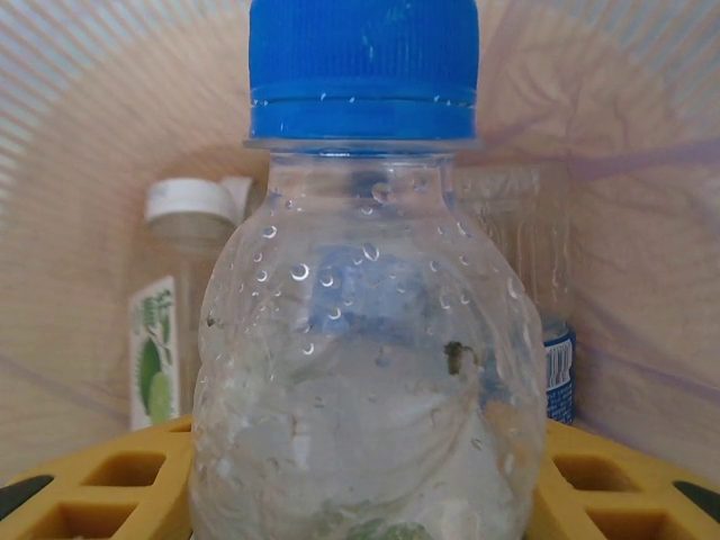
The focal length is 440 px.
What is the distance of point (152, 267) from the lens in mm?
226

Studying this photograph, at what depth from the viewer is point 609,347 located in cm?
16.7

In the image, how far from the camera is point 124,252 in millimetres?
207

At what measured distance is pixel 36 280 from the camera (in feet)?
0.540

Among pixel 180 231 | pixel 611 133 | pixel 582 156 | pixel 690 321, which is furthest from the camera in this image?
pixel 180 231

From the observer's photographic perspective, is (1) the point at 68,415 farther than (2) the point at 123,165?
No

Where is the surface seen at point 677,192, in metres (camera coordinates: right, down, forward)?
(0.093, -0.022, 0.127)

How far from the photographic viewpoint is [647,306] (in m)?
0.144

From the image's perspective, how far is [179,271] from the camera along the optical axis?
18.4 cm

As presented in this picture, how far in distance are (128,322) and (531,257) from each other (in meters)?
0.186

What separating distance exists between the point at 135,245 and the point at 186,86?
0.081m

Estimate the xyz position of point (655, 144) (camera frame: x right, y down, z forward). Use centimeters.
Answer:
(9.0, -3.7, 13.2)

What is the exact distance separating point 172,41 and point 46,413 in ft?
0.483

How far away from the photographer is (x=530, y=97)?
0.171m

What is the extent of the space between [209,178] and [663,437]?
22.7 cm

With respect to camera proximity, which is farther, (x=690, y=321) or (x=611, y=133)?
(x=611, y=133)

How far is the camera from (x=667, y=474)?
0.064m
